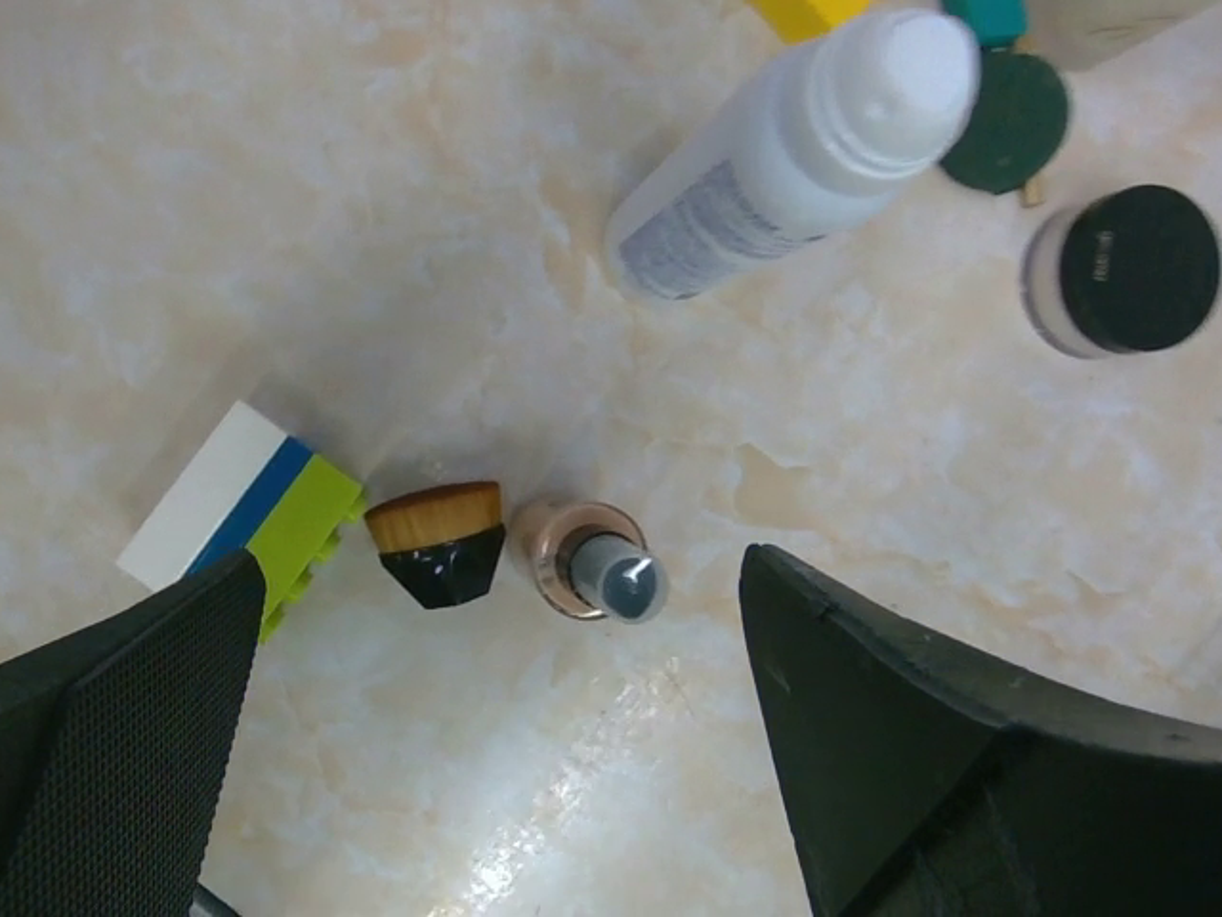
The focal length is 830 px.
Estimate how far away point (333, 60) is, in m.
0.287
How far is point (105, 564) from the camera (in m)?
0.281
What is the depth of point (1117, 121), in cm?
33.1
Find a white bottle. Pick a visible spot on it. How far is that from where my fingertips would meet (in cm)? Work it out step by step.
Where the fingertips would meet: pixel (500, 566), depth: about 14.9 cm
White bottle: pixel (848, 113), depth: about 15.9 cm
Ahead = object depth - fingertip depth = 15.9 - 14.9 = 1.0 cm
Right of the fingertips: about 6.7 cm
Down from the fingertips: about -8.6 cm
Distance = sqrt(ahead^2 + right^2 + down^2) = sqrt(1.0^2 + 6.7^2 + (-8.6)^2) = 10.9 cm
